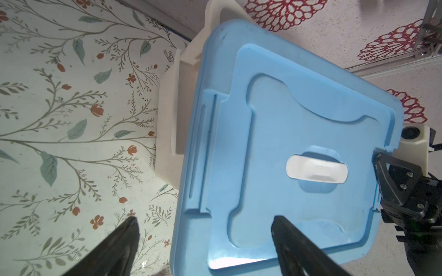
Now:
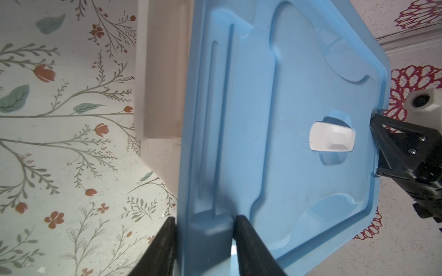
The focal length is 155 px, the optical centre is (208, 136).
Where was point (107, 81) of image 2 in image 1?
[137, 113]
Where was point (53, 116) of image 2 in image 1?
[100, 141]
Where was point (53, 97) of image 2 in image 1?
[101, 127]
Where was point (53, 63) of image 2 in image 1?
[102, 103]
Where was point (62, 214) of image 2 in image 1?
[102, 217]
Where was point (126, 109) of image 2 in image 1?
[149, 133]
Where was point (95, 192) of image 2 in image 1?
[126, 200]
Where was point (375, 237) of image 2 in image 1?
hidden
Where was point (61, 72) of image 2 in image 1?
[107, 109]
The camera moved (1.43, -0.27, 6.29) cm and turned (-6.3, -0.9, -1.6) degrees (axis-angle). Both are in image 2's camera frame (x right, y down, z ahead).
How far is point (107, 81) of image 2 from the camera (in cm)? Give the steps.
Same point in image 1: (137, 113)
Lens distortion: small
Without the rotation = (137, 113) rotated by (6.3, 0.9, 1.6) degrees = (139, 93)
Parallax in x = 139 - 107 = 32 px
Pixels from centre = 139 - 208 = -69 px
Depth = (focal length · move right - pixels from centre · move ahead) / parallax = (155 · 1.43 - (-69) · 6.29) / 32 = (221.65 - (-434.01)) / 32 = 655.66 / 32 = 20.5 cm
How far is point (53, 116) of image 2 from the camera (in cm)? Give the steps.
Same point in image 1: (100, 141)
Lens distortion: small
Without the rotation = (100, 141) rotated by (6.3, 0.9, 1.6) degrees = (103, 121)
Parallax in x = 103 - 53 = 50 px
Pixels from centre = 103 - 208 = -105 px
Depth = (focal length · move right - pixels from centre · move ahead) / parallax = (155 · 1.43 - (-105) · 6.29) / 50 = (221.65 - (-660.45)) / 50 = 882.1 / 50 = 17.6 cm
